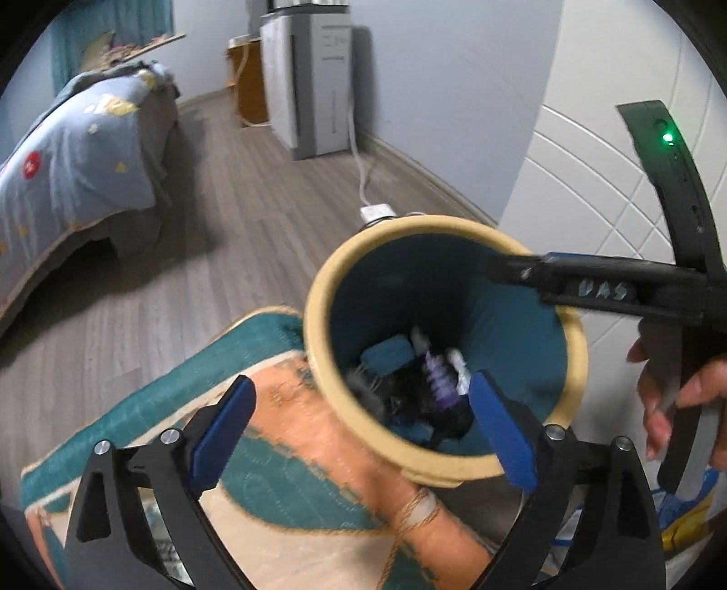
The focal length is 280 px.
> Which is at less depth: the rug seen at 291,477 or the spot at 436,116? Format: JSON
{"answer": "rug seen at 291,477"}
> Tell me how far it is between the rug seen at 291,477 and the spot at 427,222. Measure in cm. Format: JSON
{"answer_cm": 26.8}
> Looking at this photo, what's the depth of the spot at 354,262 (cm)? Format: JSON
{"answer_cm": 26.0}
